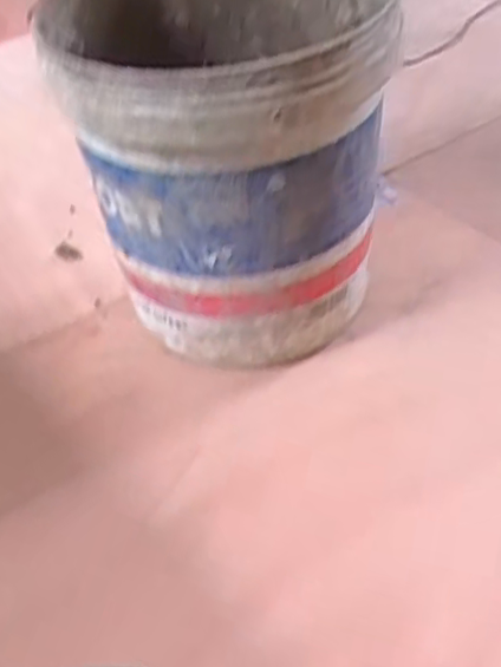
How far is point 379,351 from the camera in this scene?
0.760 meters

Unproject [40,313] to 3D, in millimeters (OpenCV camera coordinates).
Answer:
(-241, -23, 882)

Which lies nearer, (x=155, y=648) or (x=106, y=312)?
(x=155, y=648)

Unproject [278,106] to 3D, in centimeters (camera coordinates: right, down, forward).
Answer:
(2.0, -16.5, 56.5)

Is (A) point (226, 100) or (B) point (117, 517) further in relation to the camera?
(B) point (117, 517)

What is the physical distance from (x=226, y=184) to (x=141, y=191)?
77mm

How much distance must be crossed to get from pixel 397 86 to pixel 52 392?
728 millimetres

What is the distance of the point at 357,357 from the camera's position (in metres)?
0.750

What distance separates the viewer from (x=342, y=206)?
682mm

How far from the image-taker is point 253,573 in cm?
58.8

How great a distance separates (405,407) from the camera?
27.58 inches

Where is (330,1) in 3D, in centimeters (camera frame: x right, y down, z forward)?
(7.6, -31.5, 74.1)

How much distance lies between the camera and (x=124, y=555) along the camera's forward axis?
24.13 inches

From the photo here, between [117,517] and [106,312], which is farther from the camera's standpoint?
[106,312]

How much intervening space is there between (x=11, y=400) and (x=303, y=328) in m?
0.301

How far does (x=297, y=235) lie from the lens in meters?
0.671

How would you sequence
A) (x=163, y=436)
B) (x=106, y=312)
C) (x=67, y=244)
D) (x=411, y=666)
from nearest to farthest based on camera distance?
1. (x=411, y=666)
2. (x=163, y=436)
3. (x=106, y=312)
4. (x=67, y=244)

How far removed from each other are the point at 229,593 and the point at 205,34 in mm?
573

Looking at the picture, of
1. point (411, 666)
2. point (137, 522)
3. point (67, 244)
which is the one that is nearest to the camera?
point (411, 666)

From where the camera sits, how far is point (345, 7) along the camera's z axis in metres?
0.744

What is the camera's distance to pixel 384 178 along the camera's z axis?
3.340 ft

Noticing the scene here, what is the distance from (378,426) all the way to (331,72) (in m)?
0.301

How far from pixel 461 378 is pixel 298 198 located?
249 millimetres
